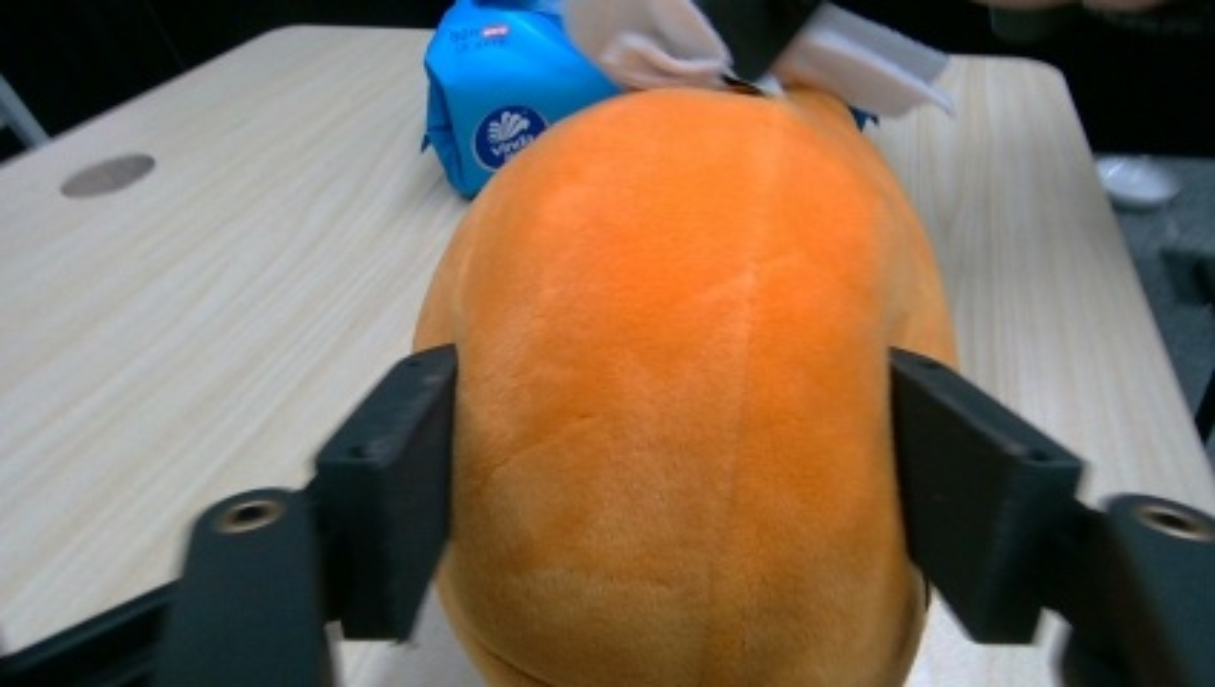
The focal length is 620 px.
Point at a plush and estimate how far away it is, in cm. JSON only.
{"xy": [686, 281], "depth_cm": 7.7}
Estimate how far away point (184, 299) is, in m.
0.27
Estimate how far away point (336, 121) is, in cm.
38.9
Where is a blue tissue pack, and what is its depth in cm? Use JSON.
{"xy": [511, 78], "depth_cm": 27.0}
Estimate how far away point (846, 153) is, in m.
0.10
